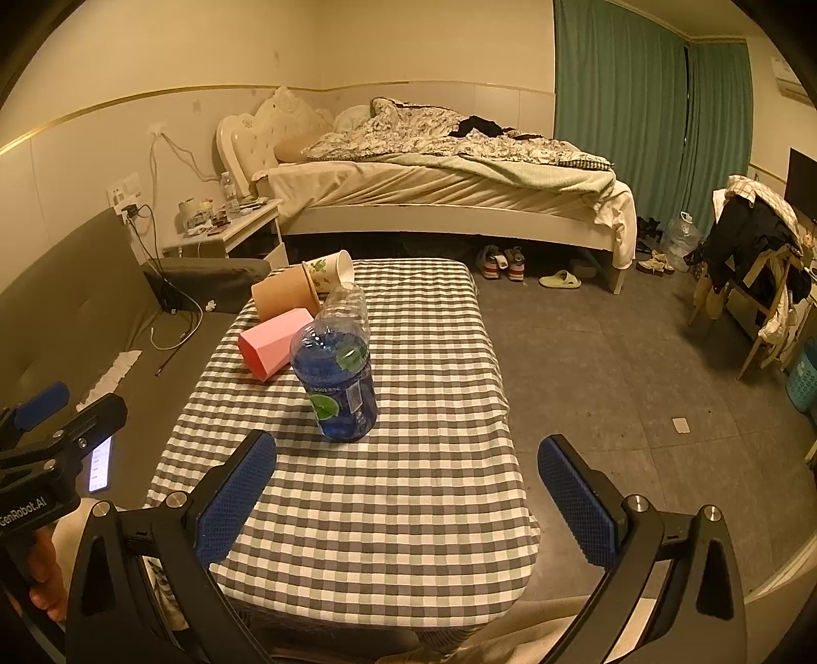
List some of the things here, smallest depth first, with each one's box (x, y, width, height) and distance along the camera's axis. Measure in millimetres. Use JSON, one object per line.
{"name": "blue plastic bottle", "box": [291, 318, 87, 124], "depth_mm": 255}
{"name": "pink cup", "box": [237, 308, 76, 73], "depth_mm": 341}
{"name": "brown paper cup", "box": [251, 264, 69, 58], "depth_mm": 411}
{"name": "white patterned paper cup", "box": [304, 250, 50, 44], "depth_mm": 478}
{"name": "clear plastic bottle", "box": [220, 172, 21, 48], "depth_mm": 1072}
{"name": "bed", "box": [216, 88, 420, 206], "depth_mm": 1214}
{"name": "white nightstand", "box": [161, 199, 128, 70], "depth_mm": 1246}
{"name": "green slipper", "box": [539, 270, 42, 19], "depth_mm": 1517}

